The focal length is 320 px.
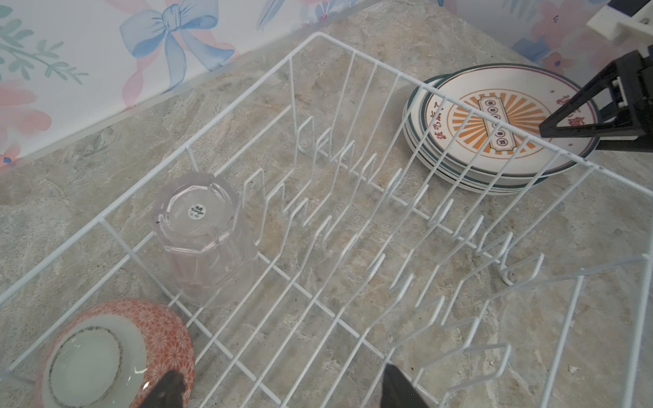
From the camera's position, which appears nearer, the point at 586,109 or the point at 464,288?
the point at 464,288

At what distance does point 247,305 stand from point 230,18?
394 mm

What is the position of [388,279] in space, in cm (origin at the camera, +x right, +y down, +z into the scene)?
(6.2, 7.4, 34.7)

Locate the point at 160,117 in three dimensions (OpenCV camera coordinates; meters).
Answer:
(-0.227, -0.110, 0.405)

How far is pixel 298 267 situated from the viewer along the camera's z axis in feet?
1.098

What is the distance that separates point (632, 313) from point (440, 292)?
192 mm

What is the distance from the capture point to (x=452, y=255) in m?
0.373

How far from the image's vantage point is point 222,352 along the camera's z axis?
281mm

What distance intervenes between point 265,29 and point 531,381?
0.549 m

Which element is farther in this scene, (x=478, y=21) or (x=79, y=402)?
(x=478, y=21)

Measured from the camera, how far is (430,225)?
388 millimetres

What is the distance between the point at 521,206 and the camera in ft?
1.390

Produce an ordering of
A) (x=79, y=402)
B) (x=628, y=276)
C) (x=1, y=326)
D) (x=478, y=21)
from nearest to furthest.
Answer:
(x=79, y=402) → (x=1, y=326) → (x=628, y=276) → (x=478, y=21)

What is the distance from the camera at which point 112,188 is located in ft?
1.122

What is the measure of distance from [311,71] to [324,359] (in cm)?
38.3

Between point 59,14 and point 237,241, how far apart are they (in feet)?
1.060

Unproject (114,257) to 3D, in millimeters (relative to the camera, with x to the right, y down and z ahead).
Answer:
(-223, 53, 304)

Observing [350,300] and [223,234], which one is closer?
[223,234]

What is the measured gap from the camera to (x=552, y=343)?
344mm

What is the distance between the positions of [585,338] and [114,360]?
0.418 metres

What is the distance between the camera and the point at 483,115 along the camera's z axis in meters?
0.321

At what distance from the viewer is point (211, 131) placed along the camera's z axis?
0.406m

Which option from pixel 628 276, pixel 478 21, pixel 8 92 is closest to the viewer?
pixel 8 92
